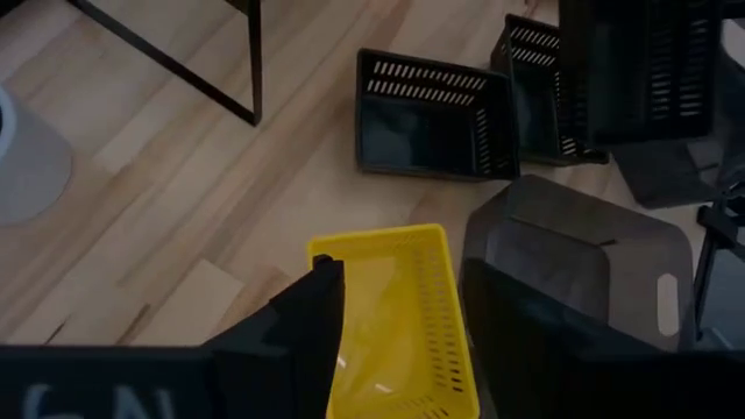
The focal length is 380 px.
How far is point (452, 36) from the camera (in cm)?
43.9
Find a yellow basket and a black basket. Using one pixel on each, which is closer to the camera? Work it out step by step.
Yellow basket: pixel (404, 374), depth ≈ 32.9 cm
Black basket: pixel (435, 133), depth ≈ 39.8 cm
Depths: 32.9 < 39.8
Closer: yellow basket
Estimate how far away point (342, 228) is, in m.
0.347
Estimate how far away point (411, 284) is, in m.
0.349
